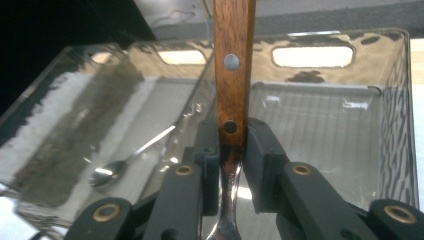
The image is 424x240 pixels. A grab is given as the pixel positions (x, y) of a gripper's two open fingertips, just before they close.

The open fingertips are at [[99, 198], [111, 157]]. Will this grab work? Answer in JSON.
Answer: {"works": true}

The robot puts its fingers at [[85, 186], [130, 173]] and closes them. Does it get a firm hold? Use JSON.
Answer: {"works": false, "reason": "blocked"}

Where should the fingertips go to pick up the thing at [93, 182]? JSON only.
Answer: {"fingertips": [[105, 194], [111, 159]]}

